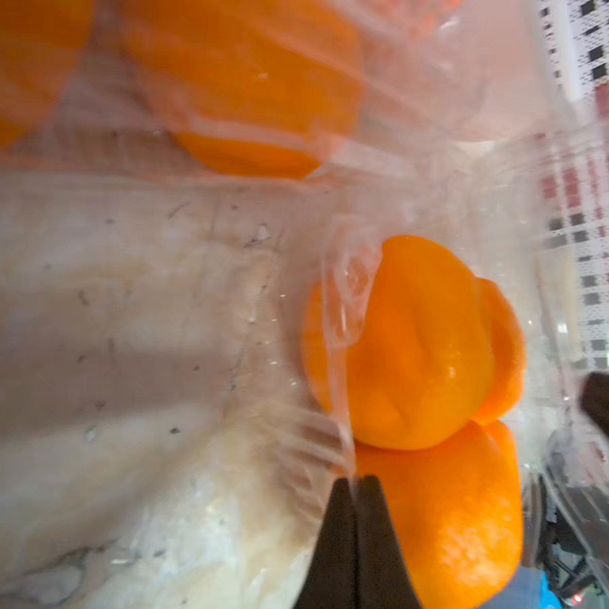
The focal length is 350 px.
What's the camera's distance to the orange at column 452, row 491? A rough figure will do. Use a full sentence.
Relative to the camera, the orange at column 452, row 491 sits at a depth of 5 inches.

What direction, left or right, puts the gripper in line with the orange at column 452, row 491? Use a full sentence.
Aligning the TCP with the orange at column 452, row 491 requires a shift to the right.

